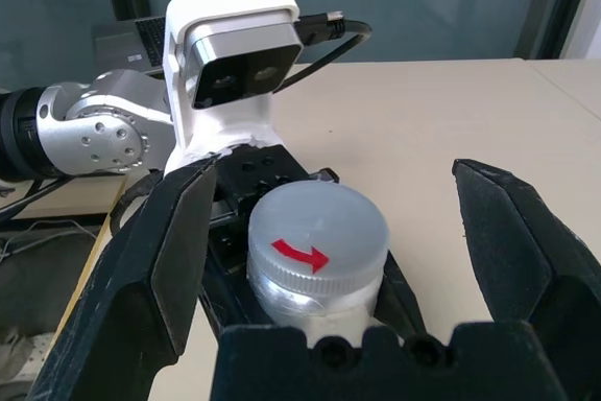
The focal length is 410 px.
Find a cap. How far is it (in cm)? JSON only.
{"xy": [316, 238], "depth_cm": 12.7}
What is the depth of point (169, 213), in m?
0.090
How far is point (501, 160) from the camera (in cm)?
49.4
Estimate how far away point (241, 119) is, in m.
0.198
